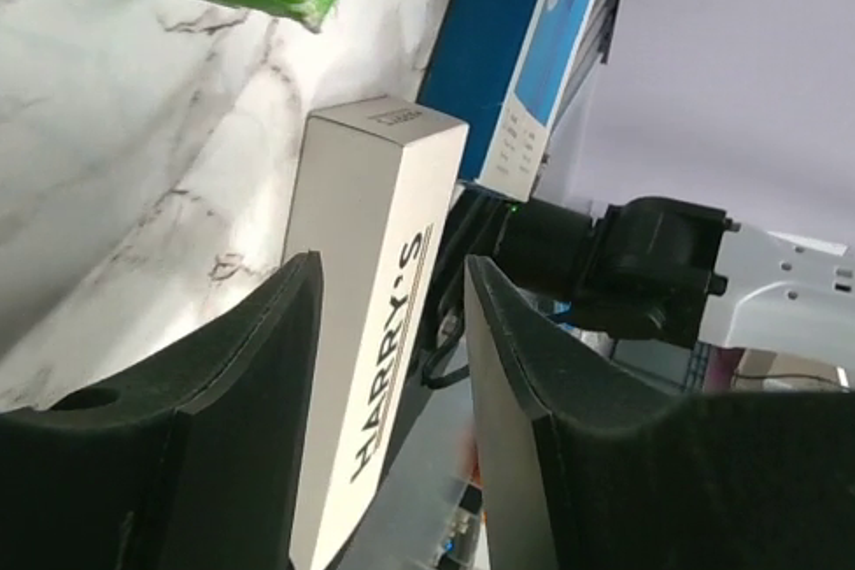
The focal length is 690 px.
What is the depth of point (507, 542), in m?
0.078
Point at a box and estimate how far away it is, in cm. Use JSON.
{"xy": [379, 158], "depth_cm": 19.7}
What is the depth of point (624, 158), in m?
0.782
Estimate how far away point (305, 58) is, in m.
0.193
